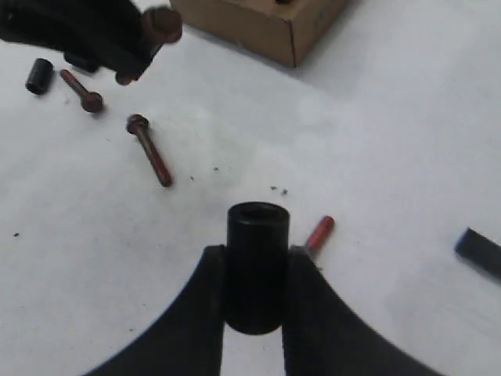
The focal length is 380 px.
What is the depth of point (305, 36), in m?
0.338
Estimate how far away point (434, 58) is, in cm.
33.3
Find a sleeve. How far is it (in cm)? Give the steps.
Location: (257, 236)
Edges: (252, 335), (259, 202)
Span in pixels = sqrt((259 - 252)^2 + (335 - 202)^2) = 133 px
Actual span ≈ 3.8 cm
Distance from the camera = focal length * actual span / span in pixels = 380 * 3.8 / 133 = 10.9 cm
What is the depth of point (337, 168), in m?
0.299
